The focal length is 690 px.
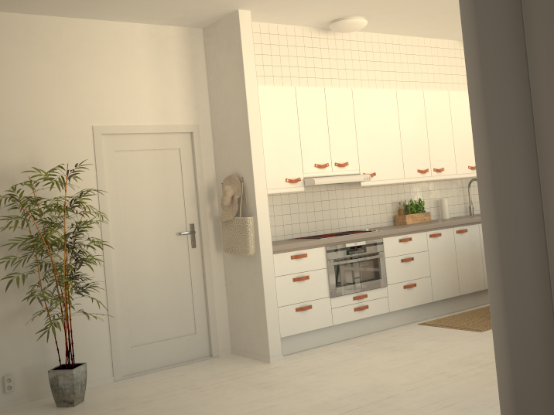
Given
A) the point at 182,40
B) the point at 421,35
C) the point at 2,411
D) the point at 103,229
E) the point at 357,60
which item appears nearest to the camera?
the point at 2,411

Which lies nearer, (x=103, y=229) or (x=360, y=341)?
(x=103, y=229)

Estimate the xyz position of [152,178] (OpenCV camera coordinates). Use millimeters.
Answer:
(-1050, -242, 5779)

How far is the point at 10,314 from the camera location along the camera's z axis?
5.06 m

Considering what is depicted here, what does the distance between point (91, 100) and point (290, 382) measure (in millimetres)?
2676

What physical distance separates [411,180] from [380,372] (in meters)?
2.57

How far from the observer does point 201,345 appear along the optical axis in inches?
235

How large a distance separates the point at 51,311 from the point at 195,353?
1.47 metres

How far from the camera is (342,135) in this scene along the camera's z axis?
6512 mm

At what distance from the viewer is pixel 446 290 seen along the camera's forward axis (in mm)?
6907

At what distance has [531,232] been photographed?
57 centimetres

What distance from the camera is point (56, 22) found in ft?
17.5

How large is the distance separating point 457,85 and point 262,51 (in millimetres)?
2590

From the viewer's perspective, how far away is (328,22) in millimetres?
6262

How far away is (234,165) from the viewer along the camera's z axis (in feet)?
19.1

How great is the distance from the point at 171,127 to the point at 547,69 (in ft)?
18.0

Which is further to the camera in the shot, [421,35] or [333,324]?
[421,35]

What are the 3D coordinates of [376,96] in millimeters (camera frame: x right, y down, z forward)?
(992, -1112, 6791)

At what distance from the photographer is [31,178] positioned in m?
5.18

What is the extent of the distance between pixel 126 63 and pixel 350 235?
2459 mm

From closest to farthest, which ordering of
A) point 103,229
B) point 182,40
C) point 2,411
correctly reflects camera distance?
1. point 2,411
2. point 103,229
3. point 182,40

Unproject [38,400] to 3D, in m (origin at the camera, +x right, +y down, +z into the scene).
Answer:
(-1.75, 1.42, 5.14)
